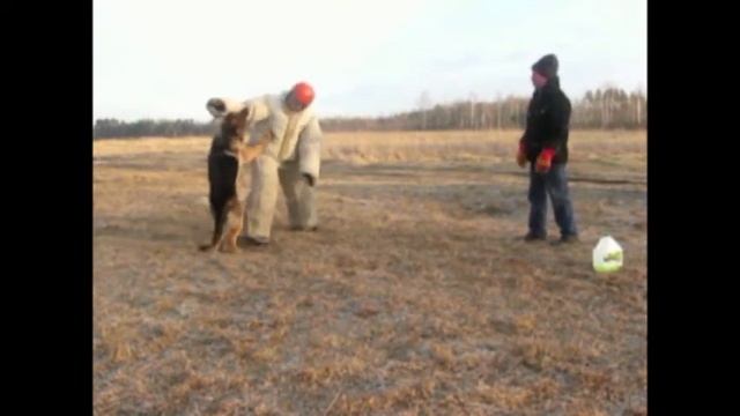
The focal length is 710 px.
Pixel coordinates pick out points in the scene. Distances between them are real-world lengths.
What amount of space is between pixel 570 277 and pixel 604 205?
3.71 metres

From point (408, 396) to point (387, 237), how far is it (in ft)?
12.5

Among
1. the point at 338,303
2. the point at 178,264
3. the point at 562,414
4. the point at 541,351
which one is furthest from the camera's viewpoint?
the point at 178,264

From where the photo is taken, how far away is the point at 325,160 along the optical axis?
15.8 metres

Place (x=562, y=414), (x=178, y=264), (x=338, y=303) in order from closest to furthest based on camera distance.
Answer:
1. (x=562, y=414)
2. (x=338, y=303)
3. (x=178, y=264)

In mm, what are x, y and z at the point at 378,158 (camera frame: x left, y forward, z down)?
(-193, 15836, -1094)

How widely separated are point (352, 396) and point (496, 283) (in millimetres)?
2240

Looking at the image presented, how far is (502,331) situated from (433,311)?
543mm

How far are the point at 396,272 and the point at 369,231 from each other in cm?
176

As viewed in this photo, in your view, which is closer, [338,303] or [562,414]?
[562,414]

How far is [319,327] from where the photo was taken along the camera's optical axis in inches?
174

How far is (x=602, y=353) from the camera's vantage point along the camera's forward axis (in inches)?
154

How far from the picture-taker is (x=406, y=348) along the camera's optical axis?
13.2 ft

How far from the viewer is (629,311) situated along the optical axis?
15.2 feet

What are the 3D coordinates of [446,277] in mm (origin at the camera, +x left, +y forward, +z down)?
(-600, 5551, 546)

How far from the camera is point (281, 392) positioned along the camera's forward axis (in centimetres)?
348

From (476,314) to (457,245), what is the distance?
7.06 feet

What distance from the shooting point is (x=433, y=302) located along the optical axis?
4887 mm

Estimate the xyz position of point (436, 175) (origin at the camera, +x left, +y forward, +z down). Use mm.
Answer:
(-1196, 12797, -593)

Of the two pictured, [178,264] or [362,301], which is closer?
[362,301]

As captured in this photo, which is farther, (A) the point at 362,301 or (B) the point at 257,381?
(A) the point at 362,301

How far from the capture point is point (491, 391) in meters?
3.44

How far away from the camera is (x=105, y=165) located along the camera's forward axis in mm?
14594
